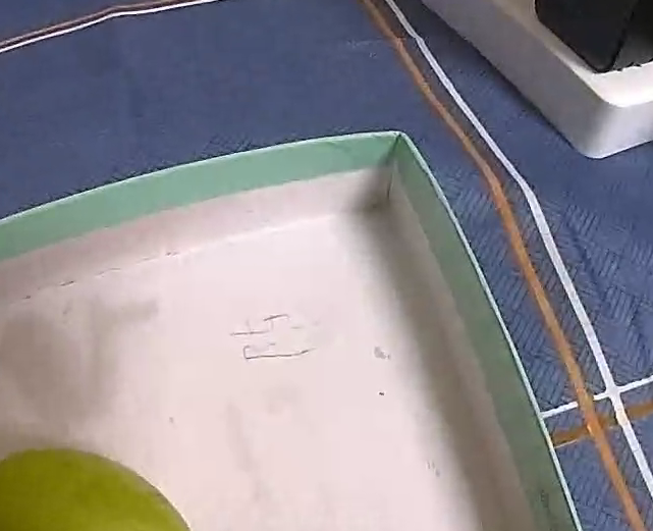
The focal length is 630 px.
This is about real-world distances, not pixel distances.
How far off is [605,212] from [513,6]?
0.09 meters

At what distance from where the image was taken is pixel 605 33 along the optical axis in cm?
18.3

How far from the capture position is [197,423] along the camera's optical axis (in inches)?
5.85

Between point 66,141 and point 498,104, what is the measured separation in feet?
0.49

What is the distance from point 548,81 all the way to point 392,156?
0.271 ft

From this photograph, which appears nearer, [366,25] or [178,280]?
[178,280]

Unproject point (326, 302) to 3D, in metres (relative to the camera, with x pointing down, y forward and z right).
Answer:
(0.010, 0.169, 0.000)

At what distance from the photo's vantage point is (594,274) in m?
0.17

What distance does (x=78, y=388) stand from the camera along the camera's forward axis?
0.505ft

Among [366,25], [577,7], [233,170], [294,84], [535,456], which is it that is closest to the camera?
[535,456]

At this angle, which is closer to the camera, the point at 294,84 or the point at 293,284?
the point at 293,284

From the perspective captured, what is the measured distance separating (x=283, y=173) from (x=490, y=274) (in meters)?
0.06

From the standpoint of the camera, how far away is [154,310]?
0.17 m

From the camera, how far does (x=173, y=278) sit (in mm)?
172

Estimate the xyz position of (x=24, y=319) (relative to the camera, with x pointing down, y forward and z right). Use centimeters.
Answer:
(1.1, 16.6, -8.7)

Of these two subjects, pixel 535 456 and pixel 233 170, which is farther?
pixel 233 170

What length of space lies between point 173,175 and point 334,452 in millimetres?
82

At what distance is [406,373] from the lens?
157mm

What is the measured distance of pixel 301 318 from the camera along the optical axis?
6.51 inches

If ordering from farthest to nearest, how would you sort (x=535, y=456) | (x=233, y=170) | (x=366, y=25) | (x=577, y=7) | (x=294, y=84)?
(x=366, y=25), (x=294, y=84), (x=577, y=7), (x=233, y=170), (x=535, y=456)

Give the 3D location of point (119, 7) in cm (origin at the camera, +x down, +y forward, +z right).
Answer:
(-12.1, 25.5, -9.0)

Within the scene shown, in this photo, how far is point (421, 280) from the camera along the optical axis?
16.6 cm

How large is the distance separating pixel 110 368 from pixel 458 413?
0.299ft
